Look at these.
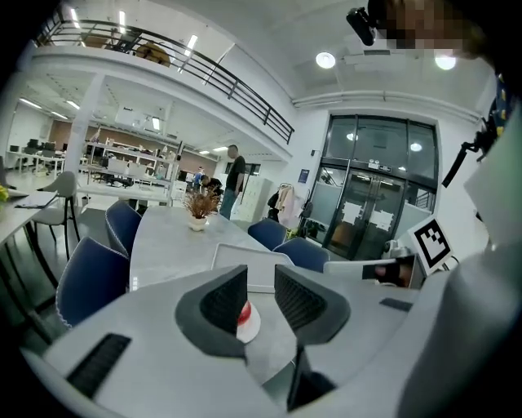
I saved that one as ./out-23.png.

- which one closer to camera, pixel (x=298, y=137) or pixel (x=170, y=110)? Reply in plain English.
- Pixel (x=170, y=110).
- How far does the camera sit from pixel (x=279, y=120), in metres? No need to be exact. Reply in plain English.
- About 3.6 m from the camera.
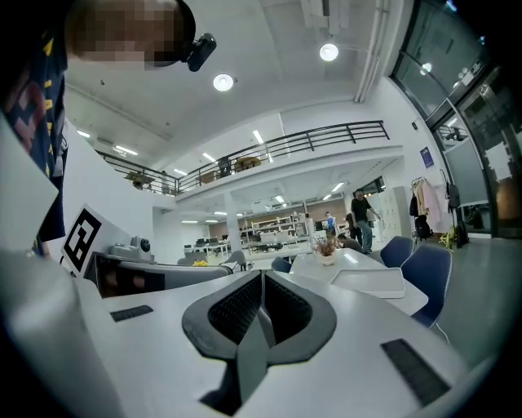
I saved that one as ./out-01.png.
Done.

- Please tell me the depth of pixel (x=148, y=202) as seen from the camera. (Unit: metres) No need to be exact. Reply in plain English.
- It's 2.0 m away.
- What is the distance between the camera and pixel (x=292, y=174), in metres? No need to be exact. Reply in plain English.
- It's 3.0 m away.
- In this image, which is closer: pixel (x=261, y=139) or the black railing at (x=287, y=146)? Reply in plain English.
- Should be the black railing at (x=287, y=146).
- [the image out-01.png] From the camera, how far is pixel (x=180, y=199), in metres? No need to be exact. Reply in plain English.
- That's 4.1 m.
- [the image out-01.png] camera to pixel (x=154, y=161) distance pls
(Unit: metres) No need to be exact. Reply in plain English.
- Maybe 4.8 m.
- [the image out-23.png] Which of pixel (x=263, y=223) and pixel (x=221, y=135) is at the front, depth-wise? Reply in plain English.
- Pixel (x=263, y=223) is closest.
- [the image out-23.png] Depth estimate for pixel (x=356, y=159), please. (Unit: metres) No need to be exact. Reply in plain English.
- 2.9 m from the camera.
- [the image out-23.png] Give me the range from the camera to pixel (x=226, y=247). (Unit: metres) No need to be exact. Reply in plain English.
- Maybe 0.6 m.
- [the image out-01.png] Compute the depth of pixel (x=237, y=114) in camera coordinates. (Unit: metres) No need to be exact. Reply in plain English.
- The depth is 3.6 m.
